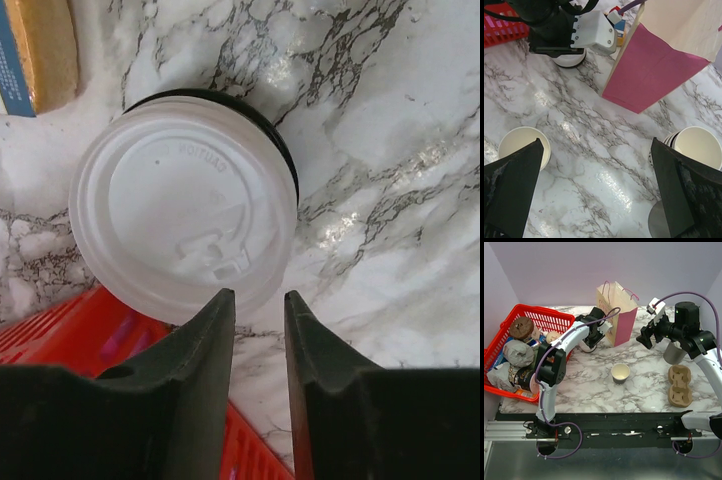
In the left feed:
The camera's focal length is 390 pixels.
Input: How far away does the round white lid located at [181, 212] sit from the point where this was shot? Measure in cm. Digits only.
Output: 17.2
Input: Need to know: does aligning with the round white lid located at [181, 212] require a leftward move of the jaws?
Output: Yes
